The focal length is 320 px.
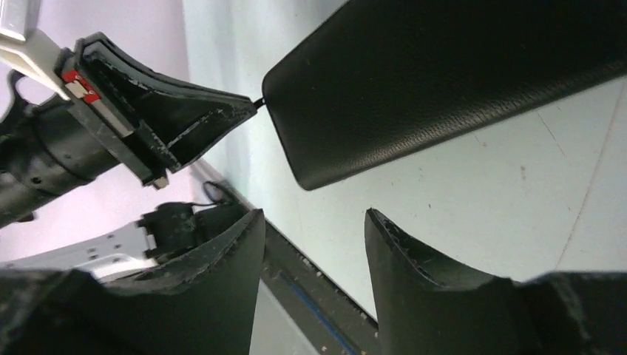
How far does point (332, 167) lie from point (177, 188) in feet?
2.210

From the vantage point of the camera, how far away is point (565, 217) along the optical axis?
0.534 ft

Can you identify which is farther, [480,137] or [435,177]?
[435,177]

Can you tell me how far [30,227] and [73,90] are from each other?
66.2 cm

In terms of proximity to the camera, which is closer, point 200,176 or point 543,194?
point 543,194

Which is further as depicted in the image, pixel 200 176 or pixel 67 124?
pixel 200 176

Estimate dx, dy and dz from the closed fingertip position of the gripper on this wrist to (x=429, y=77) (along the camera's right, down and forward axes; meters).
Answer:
(0.061, -0.071, 0.019)

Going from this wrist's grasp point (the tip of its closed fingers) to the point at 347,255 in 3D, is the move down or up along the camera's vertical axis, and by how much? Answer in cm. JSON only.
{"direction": "down", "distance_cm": 6.1}

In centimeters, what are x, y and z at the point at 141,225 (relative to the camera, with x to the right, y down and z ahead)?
(-25.1, 6.8, 45.5)

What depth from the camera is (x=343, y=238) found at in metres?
0.325

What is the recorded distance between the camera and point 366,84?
19.4 centimetres

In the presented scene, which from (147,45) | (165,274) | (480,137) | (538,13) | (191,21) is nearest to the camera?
(165,274)

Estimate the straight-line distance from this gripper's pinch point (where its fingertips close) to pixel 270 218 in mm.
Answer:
317

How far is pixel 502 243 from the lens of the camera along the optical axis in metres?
0.192

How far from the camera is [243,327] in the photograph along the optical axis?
3.99 inches

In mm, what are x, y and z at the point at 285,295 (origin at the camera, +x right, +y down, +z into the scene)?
(-44, 167, 456)

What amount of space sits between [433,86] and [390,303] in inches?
4.71

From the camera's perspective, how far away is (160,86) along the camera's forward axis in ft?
0.725

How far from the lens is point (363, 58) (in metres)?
0.191

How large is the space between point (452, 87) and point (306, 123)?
108 millimetres

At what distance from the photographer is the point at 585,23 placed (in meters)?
0.127

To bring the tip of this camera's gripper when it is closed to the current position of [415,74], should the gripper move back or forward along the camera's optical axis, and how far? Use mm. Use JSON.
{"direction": "forward", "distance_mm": 24}

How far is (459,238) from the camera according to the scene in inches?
8.48

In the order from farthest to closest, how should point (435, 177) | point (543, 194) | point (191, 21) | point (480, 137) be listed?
1. point (191, 21)
2. point (435, 177)
3. point (480, 137)
4. point (543, 194)

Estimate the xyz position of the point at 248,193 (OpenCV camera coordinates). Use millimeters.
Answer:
(-109, 23, 510)

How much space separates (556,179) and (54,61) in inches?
11.34

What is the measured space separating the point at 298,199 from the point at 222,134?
0.143m
